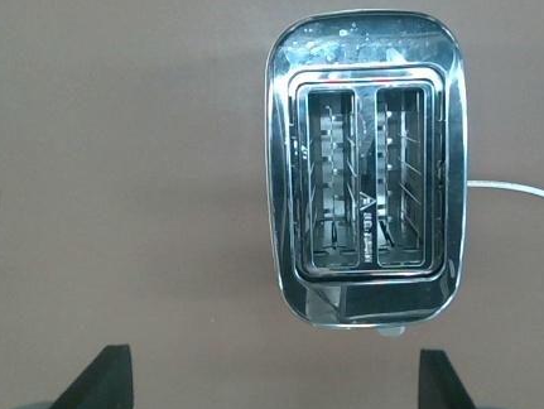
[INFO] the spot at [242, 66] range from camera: 54.2 cm
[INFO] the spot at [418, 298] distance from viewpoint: 38.8 cm
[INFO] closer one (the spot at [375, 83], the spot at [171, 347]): The spot at [375, 83]
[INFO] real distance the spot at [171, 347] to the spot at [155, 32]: 37.4 cm
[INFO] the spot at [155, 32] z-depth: 54.4 cm
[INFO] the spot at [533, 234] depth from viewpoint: 54.6 cm
